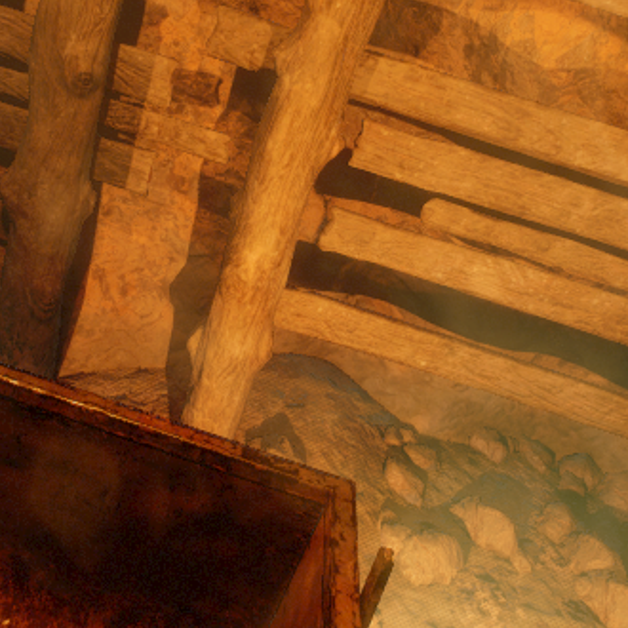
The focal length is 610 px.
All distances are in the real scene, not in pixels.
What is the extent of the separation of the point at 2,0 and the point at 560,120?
2868 mm

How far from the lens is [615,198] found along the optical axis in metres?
3.07

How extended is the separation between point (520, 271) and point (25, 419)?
2.55 meters

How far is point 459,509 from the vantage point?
13.1 ft

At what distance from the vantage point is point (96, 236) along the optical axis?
3.55 metres

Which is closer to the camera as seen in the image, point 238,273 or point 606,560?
point 238,273

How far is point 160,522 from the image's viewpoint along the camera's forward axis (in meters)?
1.66

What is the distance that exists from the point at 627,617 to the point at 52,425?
316 centimetres

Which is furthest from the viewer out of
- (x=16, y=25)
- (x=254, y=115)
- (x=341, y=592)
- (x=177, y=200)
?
(x=177, y=200)

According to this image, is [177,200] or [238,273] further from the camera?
[177,200]

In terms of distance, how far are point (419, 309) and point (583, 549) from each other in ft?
5.17

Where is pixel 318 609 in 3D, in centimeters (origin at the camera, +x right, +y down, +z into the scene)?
(0, 60, 142)

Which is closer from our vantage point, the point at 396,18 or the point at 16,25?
the point at 16,25

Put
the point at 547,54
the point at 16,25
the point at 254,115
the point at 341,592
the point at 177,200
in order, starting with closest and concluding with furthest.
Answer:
the point at 341,592
the point at 16,25
the point at 547,54
the point at 254,115
the point at 177,200

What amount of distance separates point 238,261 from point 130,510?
1.46 m

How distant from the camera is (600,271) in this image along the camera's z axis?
10.8 ft

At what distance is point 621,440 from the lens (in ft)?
15.0

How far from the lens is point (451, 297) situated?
4.08 metres

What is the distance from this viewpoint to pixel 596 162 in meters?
2.96

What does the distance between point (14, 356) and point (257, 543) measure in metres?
2.25

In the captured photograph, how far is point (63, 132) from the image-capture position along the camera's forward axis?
8.82 feet

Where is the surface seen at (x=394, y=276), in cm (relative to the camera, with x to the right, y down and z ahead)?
(53, -28, 419)

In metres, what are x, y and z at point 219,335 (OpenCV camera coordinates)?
(-0.49, 0.09, 3.17)
